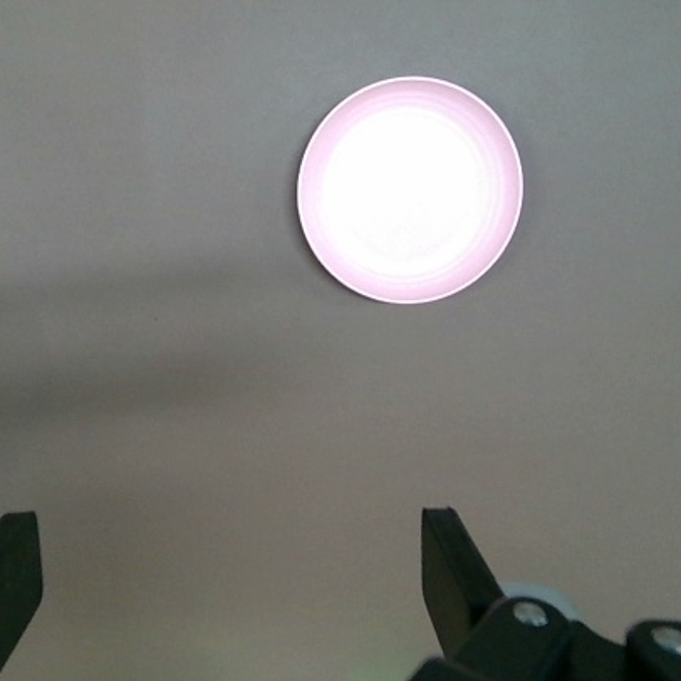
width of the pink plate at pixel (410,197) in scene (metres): 0.195
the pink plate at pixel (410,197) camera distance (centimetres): 58.1
